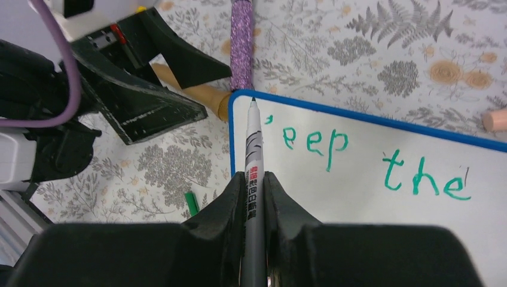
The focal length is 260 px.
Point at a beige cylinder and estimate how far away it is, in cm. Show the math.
Pixel: (493, 118)
Endpoints: (494, 111), (494, 131)
Size in pixels = 131 - 111 = 20 px
Physical size: about 2.4 cm
Distance from the camera = focal length * physical size / size in pixels = 260 * 2.4 / 20 = 31.2 cm
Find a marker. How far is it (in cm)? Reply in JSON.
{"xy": [252, 271], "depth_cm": 8.8}
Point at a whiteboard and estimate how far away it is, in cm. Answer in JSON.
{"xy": [449, 195], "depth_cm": 20.6}
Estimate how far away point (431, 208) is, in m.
0.220
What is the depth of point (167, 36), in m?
0.296
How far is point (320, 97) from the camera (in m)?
0.417
